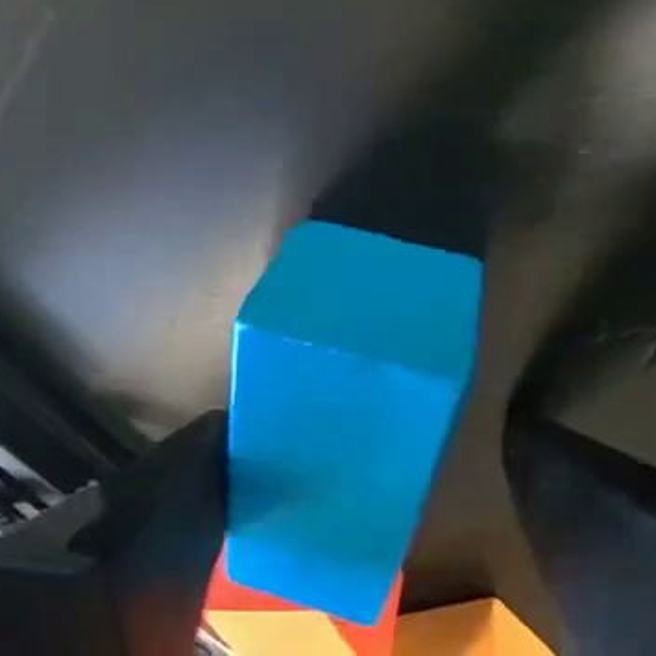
If the blue block at pixel (355, 326) got shoved toward the yellow block at pixel (470, 629), would it move to the right from the camera's view?
Options: yes | no
Answer: yes
If every pixel's x is replaced by image width minus x, does the blue block at pixel (355, 326) then sit to the left or right of the yellow block at pixel (470, 629)?
Options: right | left
Answer: right
